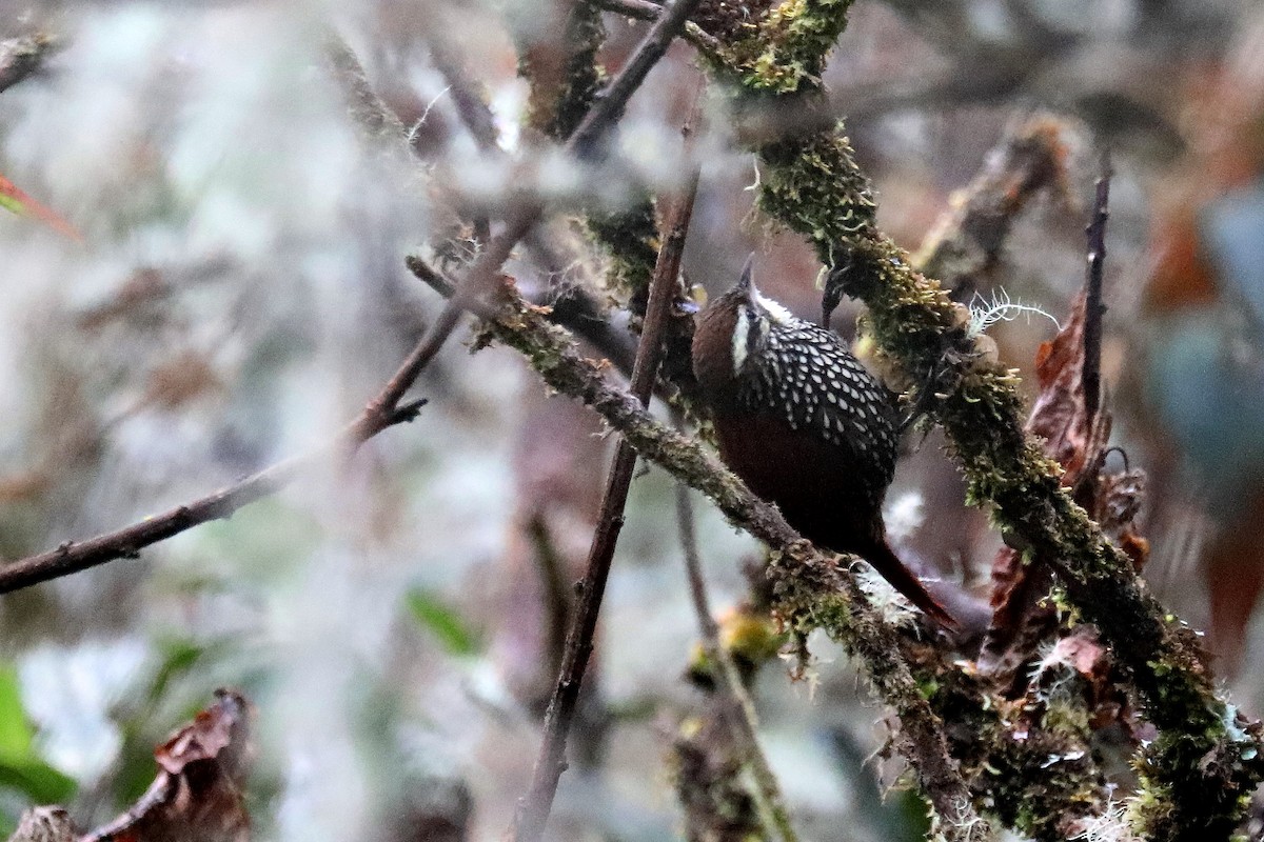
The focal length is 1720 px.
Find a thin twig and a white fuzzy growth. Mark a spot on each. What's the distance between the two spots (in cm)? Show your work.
Thin twig: pixel (1095, 291), depth ≈ 52.7 cm
White fuzzy growth: pixel (1000, 312), depth ≈ 55.2 cm
Offset in the image plane ≈ 2.5 cm
Depth offset = 55.2 - 52.7 = 2.5 cm
Straight-line distance = √(offset in the image plane² + depth offset²) = √(2.5² + 2.5²) = 3.5 cm
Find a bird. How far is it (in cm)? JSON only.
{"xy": [804, 426], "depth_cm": 59.1}
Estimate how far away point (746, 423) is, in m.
0.584
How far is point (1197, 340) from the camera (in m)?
0.373
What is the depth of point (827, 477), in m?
0.579
